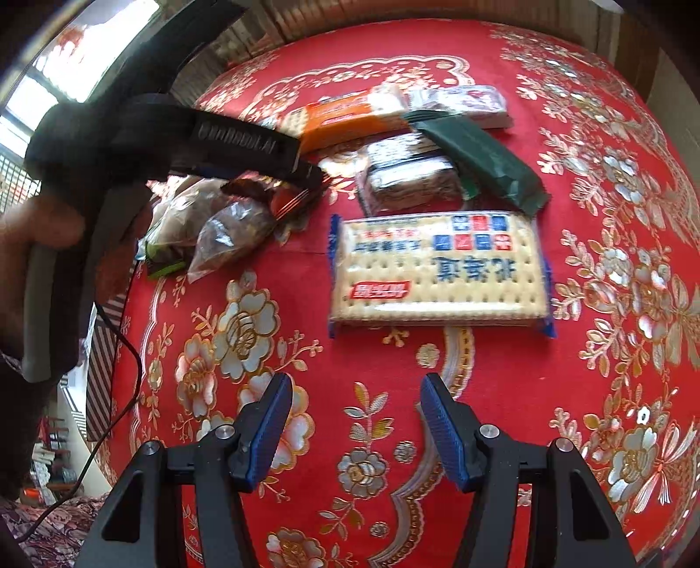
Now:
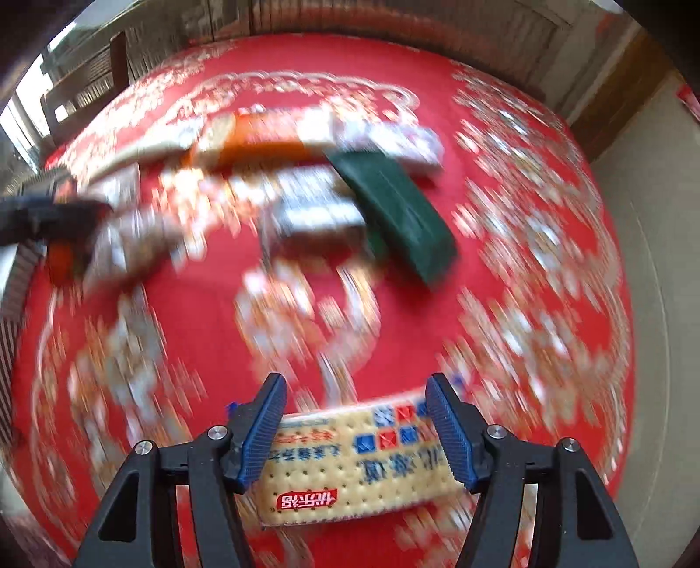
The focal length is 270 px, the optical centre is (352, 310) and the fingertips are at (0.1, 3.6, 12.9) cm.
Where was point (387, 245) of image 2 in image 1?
[480, 184]
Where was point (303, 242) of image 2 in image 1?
[401, 194]
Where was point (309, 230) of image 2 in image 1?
[403, 180]
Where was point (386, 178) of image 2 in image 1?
[463, 130]
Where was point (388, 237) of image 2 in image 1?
[478, 177]
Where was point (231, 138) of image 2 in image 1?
[308, 125]
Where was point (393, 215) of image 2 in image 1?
[479, 158]
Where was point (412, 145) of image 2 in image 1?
[478, 101]
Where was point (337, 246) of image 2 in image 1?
[433, 195]
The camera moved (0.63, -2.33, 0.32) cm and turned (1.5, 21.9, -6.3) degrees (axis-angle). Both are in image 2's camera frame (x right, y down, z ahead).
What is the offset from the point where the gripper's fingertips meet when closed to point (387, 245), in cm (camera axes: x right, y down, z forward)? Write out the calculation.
Same point in image 1: (480, 184)
Lens distortion: too large to triangulate
Depth by eye ≈ 14.4 cm
Right of the camera = (x - centre x) · depth / focal length = (387 - 352) · 14.4 / 270 = 1.9 cm
Down from the camera = (y - centre y) · depth / focal length = (245 - 310) · 14.4 / 270 = -3.5 cm
From the fingertips = (right, down, depth) - fingertips = (1.9, -3.5, 14.4) - (0.1, 3.6, 12.9) = (1.8, -7.1, 1.5) cm
Would the fingertips close on that exact spot? no
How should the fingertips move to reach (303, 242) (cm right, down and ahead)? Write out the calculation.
Same point in image 1: (401, 194)
Lens distortion: too large to triangulate
Depth by eye ≈ 14.3 cm
Right of the camera = (x - centre x) · depth / focal length = (303 - 352) · 14.3 / 270 = -2.6 cm
Down from the camera = (y - centre y) · depth / focal length = (242 - 310) · 14.3 / 270 = -3.6 cm
From the fingertips = (right, down, depth) - fingertips = (-2.6, -3.6, 14.3) - (0.1, 3.6, 12.9) = (-2.7, -7.2, 1.4) cm
Would the fingertips close on that exact spot? no
